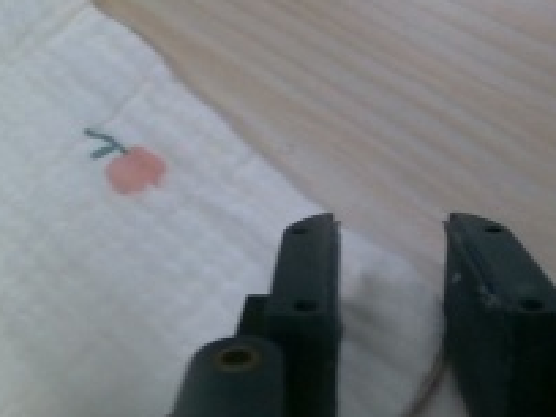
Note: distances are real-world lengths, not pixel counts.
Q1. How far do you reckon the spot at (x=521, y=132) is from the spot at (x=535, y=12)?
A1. roughly 3.8 centimetres

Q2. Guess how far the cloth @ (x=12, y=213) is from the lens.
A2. roughly 14.6 centimetres

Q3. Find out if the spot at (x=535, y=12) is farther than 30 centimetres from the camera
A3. nope

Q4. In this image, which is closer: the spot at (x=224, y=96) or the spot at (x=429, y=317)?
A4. the spot at (x=429, y=317)

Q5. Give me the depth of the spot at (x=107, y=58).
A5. roughly 16.9 centimetres

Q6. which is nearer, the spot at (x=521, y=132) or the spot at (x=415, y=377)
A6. the spot at (x=415, y=377)

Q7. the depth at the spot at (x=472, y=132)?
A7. roughly 12.8 centimetres

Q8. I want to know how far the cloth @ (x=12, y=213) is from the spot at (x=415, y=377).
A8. roughly 10.1 centimetres

